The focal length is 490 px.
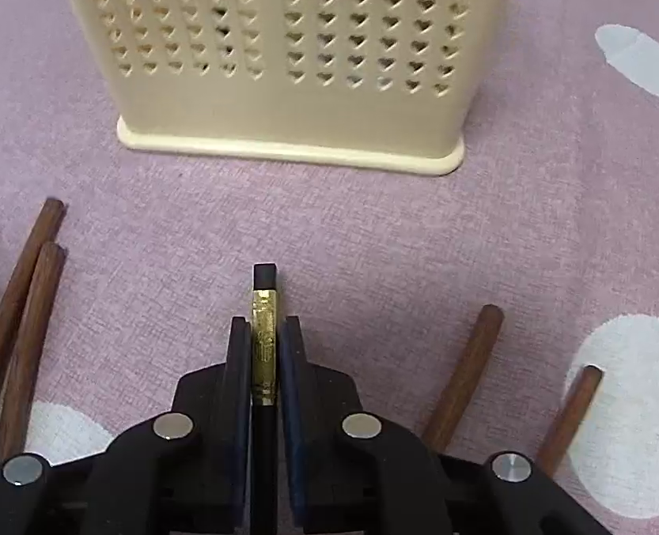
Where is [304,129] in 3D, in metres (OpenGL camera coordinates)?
(-0.008, 0.046, -0.159)

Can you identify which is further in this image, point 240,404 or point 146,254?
point 146,254

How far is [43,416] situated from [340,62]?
0.136m

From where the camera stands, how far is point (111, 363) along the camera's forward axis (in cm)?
13.1

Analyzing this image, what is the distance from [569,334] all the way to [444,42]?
0.317 ft

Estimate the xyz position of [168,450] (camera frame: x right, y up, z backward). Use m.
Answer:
(-0.024, -0.030, -0.070)

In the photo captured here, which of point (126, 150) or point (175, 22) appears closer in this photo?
point (175, 22)

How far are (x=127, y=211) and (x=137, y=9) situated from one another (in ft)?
0.228

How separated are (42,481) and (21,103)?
0.195 m

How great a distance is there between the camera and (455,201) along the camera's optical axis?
165 mm

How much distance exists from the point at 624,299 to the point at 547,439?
0.059 m

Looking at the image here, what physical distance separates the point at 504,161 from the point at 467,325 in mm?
70

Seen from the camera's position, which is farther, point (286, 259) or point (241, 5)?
point (286, 259)

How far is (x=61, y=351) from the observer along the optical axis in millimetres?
131

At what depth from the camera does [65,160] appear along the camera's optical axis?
167mm

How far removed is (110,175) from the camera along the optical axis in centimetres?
16.5

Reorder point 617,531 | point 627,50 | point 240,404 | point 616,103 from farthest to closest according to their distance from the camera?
point 627,50, point 616,103, point 617,531, point 240,404

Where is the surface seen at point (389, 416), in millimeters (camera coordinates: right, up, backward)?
(17, -41, -129)

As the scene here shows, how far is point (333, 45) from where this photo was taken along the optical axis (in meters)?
0.127

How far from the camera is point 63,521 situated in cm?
5.9

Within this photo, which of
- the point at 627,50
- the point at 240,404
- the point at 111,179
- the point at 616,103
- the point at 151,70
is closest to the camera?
the point at 240,404

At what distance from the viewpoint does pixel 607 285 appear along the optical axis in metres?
0.150

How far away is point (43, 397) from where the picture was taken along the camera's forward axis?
12.4 cm
